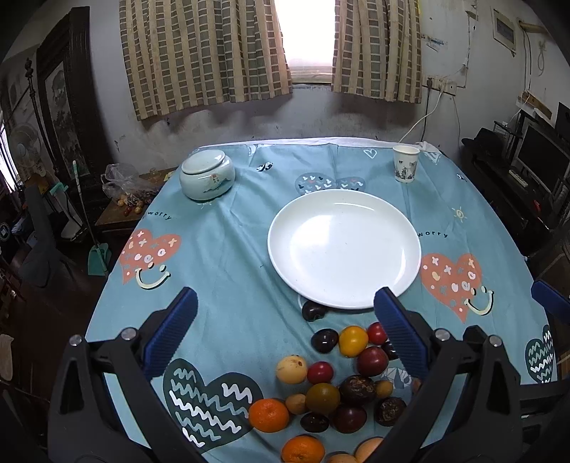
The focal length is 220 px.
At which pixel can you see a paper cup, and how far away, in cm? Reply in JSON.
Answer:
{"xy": [405, 164], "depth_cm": 46.3}

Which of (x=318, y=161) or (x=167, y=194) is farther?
(x=318, y=161)

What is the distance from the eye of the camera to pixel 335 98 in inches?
37.97

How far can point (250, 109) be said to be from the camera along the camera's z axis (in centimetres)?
103.0

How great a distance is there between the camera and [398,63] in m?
0.671

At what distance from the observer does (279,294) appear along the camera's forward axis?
30.8 centimetres

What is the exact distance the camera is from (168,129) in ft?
3.551

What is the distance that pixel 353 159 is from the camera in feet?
1.892

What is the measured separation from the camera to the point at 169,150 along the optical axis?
3.832 ft

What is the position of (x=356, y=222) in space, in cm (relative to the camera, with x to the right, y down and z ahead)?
(13.5, -0.7, 40.1)

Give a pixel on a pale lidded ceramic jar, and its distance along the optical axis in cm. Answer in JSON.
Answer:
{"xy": [206, 175], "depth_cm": 44.7}

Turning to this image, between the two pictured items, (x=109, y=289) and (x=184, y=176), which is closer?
(x=109, y=289)

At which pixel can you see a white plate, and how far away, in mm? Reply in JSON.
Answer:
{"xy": [344, 246], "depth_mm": 363}

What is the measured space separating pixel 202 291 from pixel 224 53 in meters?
0.987

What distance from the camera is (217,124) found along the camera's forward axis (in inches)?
42.65

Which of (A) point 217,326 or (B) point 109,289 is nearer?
(A) point 217,326

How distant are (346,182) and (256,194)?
21.4 centimetres

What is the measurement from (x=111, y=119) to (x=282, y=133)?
3.853 ft

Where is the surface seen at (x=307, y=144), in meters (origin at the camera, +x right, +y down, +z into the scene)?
(0.072, -0.255, 0.652)

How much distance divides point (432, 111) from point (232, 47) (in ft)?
3.546
